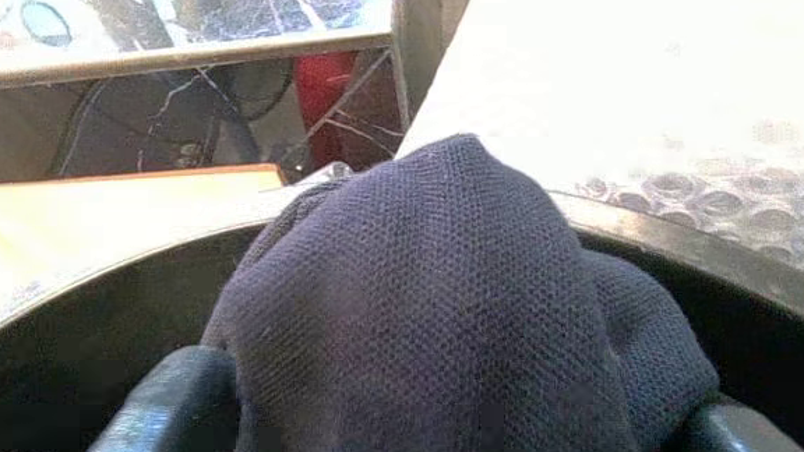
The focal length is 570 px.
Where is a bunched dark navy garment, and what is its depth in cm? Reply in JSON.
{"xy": [441, 375], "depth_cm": 7.0}
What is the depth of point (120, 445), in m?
0.069
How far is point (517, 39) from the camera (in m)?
0.129
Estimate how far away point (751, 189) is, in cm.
10.5
